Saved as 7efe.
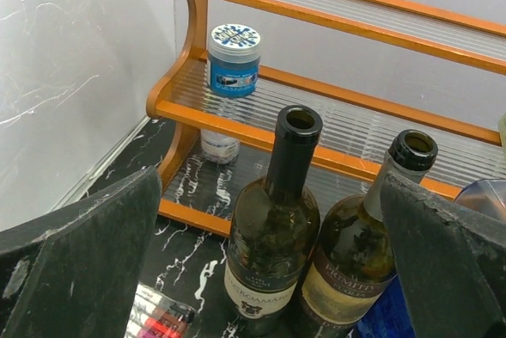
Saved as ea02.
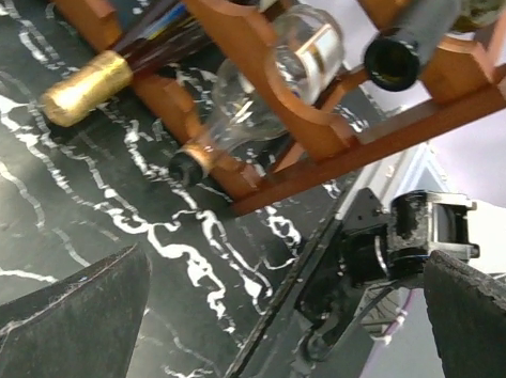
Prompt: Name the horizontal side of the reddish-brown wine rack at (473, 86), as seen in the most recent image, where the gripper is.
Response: left

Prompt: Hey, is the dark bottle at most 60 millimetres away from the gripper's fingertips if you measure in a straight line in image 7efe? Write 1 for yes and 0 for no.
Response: 0

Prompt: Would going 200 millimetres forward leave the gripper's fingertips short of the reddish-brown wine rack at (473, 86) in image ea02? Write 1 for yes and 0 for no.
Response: 0

